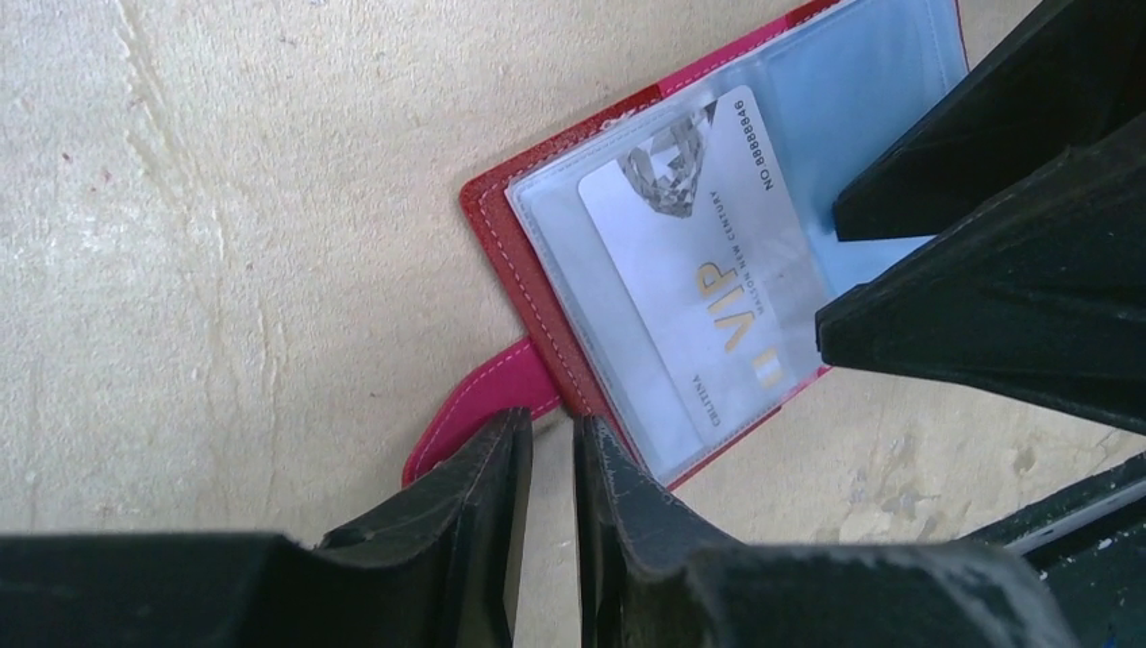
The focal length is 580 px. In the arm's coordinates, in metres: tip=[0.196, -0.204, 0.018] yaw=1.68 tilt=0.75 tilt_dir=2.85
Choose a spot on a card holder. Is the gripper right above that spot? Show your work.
Card holder: pixel (849, 66)
Where the gripper would land: (544, 417)
Gap right in the image ≈ 0.084 m
Gap up in the image ≈ 0.094 m
Image right, in the arm's axes = (cos(yaw), sin(yaw)) = (cos(1.68), sin(1.68)) = (-0.109, 0.994)
Image up, in the arm's axes = (-sin(yaw), cos(yaw)) = (-0.994, -0.109)
Move = gap right × image right + gap up × image up = 0.084 × (-0.109, 0.994) + 0.094 × (-0.994, -0.109) = (-0.103, 0.073) m
Target = tip + move = (0.196, -0.204) + (-0.103, 0.073) = (0.093, -0.131) m
Distance to move = √((-0.103)² + 0.073²) = 0.126 m
Lined up (within 0.02 m)? 0.126 ≥ 0.02, so no
